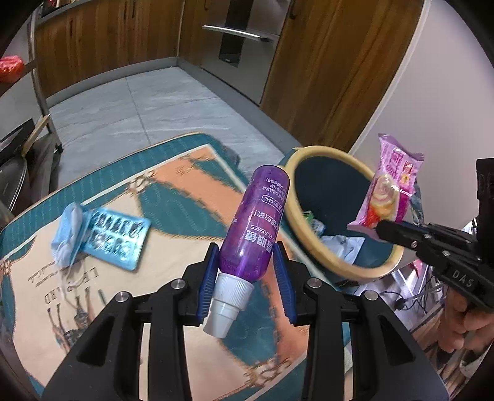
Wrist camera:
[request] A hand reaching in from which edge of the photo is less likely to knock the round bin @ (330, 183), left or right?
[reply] Left
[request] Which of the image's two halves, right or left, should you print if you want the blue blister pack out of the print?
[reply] Right
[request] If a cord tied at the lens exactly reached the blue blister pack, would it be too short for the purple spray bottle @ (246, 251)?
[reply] No
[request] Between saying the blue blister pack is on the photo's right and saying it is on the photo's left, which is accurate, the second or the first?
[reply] The second
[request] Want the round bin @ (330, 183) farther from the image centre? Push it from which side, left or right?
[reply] Left
